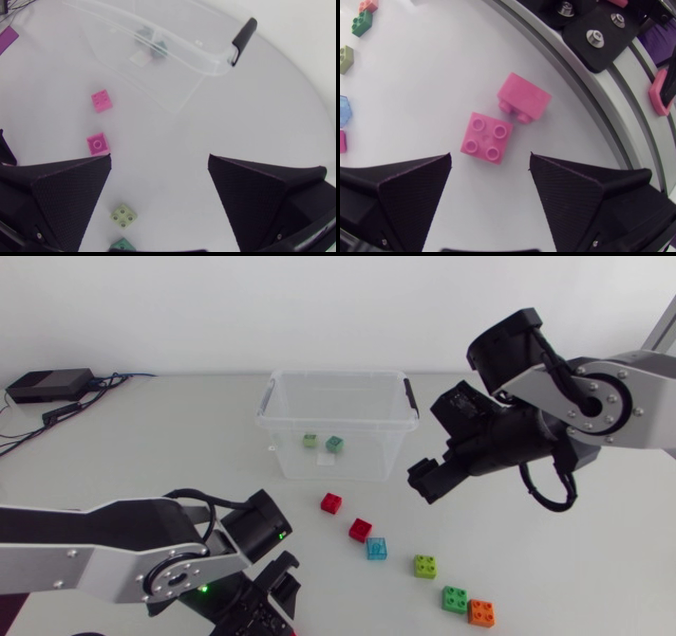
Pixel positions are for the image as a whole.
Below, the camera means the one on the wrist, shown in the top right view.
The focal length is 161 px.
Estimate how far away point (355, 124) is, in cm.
15.2
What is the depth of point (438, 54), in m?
0.14
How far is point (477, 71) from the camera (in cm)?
13.9
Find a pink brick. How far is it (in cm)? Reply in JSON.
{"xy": [487, 138], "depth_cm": 11.8}
